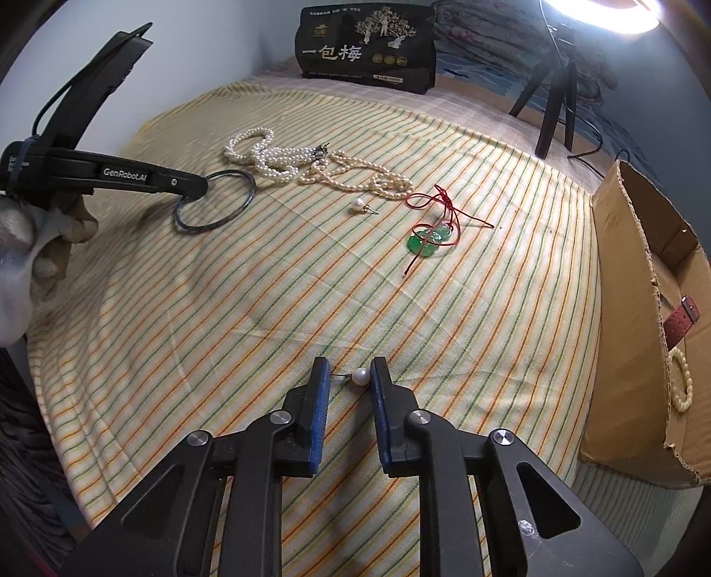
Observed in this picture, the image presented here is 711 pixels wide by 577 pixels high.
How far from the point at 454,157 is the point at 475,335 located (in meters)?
0.169

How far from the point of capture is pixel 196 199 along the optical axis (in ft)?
0.640

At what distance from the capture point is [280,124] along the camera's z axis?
0.842 ft

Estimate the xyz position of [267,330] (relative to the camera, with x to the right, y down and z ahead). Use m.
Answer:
(-0.042, 0.019, 0.135)

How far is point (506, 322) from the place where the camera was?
131 mm

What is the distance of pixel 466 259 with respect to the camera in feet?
0.502

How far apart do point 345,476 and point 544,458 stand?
0.099m

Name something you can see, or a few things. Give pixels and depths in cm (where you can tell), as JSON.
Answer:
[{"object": "green pendant", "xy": [425, 239], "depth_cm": 15.9}, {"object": "pearl strands", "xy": [285, 160]}, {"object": "box", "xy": [631, 311]}, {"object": "pearl stud", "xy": [360, 376], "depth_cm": 11.8}, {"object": "watch strap", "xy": [680, 318]}]

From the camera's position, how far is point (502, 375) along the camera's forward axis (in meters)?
0.118

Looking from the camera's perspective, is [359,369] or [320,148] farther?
[320,148]

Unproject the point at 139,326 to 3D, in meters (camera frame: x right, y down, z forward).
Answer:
(-0.137, 0.020, 0.139)

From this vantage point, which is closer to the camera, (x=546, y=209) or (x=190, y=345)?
(x=190, y=345)

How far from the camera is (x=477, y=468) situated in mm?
64

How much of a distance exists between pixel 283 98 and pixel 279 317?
322mm

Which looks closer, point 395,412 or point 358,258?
point 395,412

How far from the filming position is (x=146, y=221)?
0.188 metres

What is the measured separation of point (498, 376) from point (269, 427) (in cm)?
10.9

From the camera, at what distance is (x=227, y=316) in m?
0.141
